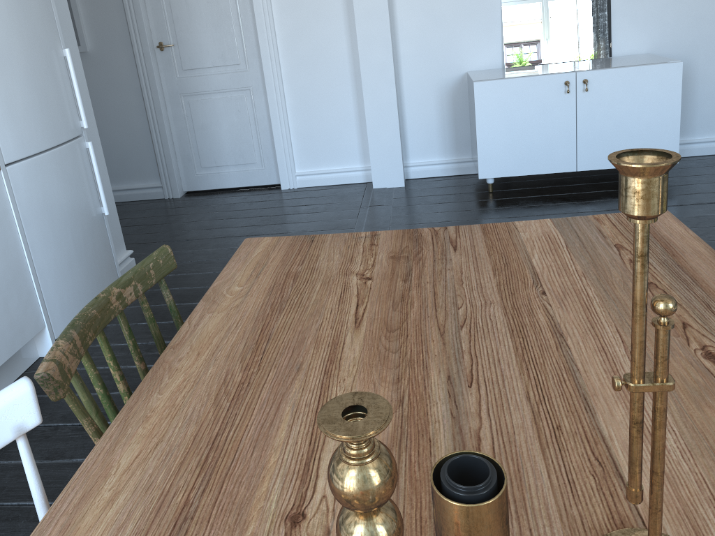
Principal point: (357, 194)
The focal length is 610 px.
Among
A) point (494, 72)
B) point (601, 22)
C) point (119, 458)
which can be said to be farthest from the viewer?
point (494, 72)

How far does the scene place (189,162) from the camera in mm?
4701

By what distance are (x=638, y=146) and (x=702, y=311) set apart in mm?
3016

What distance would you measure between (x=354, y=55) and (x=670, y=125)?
6.78 ft

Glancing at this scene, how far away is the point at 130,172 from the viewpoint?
4.71 m

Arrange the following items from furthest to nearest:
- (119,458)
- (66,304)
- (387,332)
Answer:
1. (66,304)
2. (387,332)
3. (119,458)

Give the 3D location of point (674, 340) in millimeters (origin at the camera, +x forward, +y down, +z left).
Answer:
(928, 220, -478)

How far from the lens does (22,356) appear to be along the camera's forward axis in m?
2.46

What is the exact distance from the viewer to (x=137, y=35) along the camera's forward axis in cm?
436

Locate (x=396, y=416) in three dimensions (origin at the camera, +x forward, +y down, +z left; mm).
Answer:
(834, 301, -53)

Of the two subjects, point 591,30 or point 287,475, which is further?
point 591,30

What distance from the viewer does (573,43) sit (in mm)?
4085

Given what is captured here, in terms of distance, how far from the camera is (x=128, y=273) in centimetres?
116

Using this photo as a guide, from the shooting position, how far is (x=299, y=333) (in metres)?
1.07

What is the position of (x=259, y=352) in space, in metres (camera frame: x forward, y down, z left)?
(1.03, 0.26, 0.16)

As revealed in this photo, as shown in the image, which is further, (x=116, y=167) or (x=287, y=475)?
(x=116, y=167)

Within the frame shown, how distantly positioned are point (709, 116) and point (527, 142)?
1420 millimetres

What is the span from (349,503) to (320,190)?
13.3 ft

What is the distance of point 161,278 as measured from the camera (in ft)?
4.02

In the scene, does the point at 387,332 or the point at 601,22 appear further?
the point at 601,22

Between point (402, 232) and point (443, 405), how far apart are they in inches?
26.8

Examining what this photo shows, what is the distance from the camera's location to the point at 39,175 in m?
2.51

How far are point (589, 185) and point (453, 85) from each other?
3.72 ft
